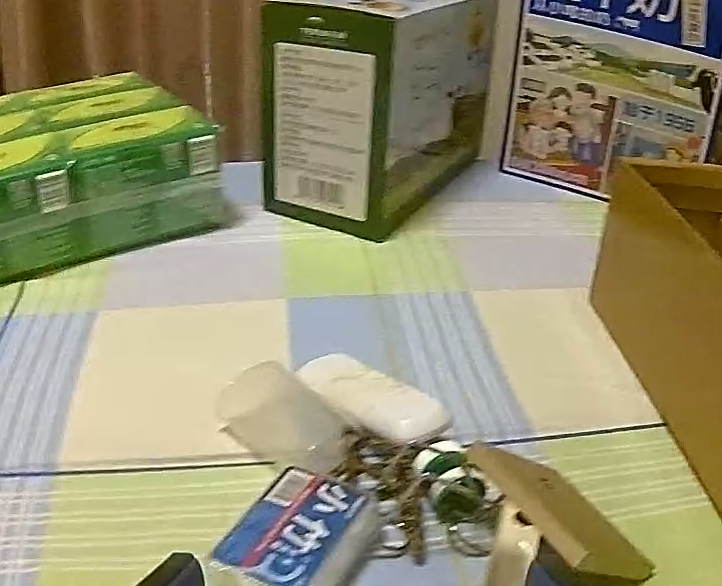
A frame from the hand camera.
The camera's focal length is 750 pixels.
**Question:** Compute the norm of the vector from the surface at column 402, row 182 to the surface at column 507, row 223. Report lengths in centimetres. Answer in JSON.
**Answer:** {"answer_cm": 11.9}

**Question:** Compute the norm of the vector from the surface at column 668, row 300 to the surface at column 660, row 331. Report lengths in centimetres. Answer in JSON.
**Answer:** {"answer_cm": 2.4}

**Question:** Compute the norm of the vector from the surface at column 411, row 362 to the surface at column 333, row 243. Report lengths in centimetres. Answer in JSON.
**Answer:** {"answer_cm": 17.9}

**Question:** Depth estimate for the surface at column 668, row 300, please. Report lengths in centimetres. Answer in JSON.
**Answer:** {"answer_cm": 46.3}

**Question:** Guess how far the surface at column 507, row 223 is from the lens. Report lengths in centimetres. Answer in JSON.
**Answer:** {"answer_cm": 71.4}

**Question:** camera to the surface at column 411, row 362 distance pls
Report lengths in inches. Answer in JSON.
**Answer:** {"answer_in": 20.2}

